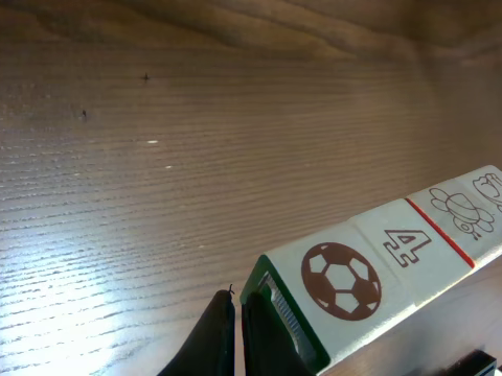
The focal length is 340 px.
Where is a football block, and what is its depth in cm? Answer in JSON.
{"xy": [347, 280], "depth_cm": 8.5}
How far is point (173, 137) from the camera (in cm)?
20.2
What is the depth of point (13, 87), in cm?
15.9
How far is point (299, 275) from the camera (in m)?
0.083
